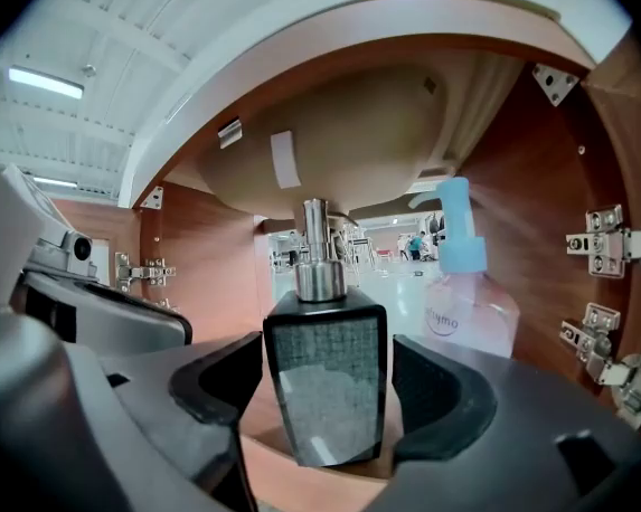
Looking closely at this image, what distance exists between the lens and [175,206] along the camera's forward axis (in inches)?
10.55

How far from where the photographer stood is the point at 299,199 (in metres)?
0.214

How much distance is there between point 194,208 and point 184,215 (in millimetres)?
29

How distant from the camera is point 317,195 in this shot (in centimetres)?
20.4

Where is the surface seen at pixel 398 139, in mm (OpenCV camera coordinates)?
(78, -117, 140)

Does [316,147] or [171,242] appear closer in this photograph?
[316,147]

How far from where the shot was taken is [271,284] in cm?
53.0

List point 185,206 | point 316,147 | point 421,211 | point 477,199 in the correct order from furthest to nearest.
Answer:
point 421,211 > point 185,206 > point 477,199 > point 316,147

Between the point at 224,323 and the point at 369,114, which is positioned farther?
the point at 224,323

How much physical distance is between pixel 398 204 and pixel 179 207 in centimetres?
47.5

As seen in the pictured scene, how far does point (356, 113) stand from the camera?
12.2cm

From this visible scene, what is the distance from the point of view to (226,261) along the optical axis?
15.14 inches

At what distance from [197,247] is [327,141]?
32.8 cm

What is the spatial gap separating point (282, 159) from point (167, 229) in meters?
0.269

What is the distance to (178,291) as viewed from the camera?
26.6cm

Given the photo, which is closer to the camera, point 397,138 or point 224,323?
point 397,138

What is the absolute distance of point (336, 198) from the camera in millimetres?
217

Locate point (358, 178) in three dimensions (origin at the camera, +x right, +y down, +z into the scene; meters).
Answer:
(0.044, -0.091, 0.184)

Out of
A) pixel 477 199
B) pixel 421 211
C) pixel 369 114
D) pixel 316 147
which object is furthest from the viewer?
pixel 421 211

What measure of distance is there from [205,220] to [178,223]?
6.5 cm

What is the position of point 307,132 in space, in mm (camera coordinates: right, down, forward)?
(-14, -120, 142)

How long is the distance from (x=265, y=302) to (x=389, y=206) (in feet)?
1.435

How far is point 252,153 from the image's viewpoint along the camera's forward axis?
6.59 inches
